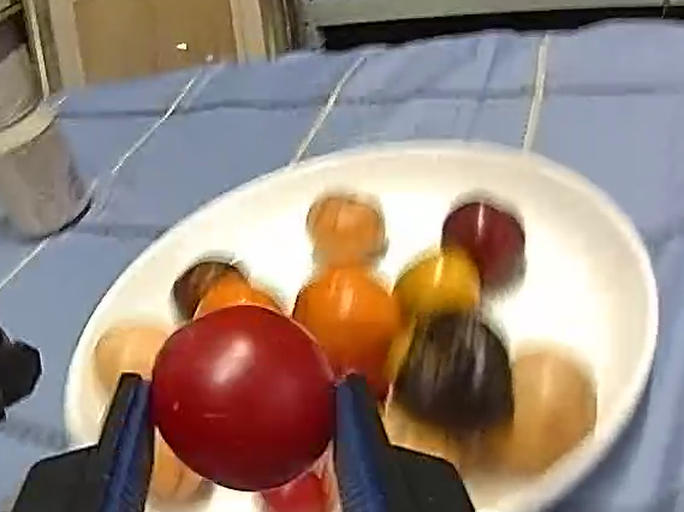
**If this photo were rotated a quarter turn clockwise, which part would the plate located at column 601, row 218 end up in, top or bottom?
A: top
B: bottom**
B

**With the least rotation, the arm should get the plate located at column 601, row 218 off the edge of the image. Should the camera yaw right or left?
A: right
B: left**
B

